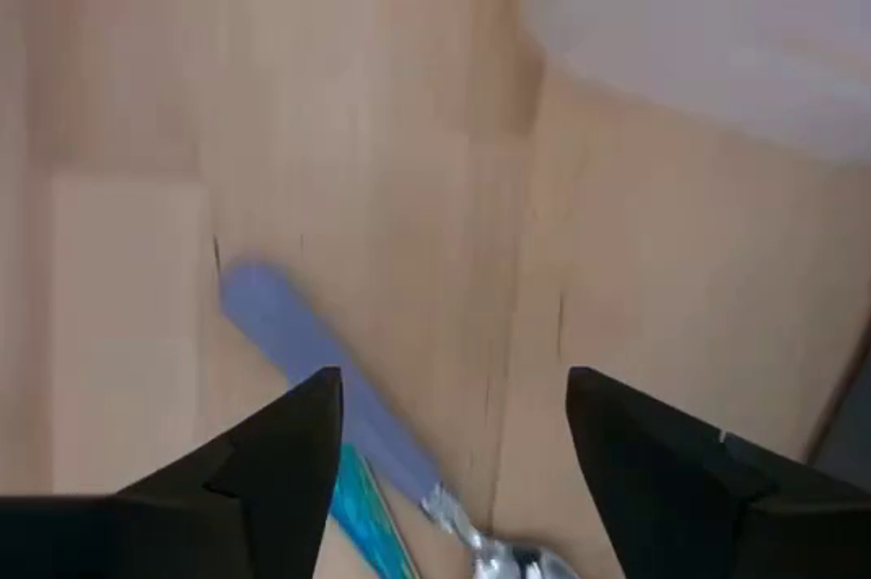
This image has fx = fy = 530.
Question: The gripper should point straight at the lavender handle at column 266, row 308. How far must it move in each in-plane direction in cm? Reply in plain English.
Answer: The end effector points straight at the lavender handle after shifting 5 cm to the left and 0 cm up.

Question: What is the projected distance from the fingertips to the lavender handle along the approach direction in cm? Reply in plain English.
Answer: To be level with the lavender handle, the gripper must still advance 4 cm.

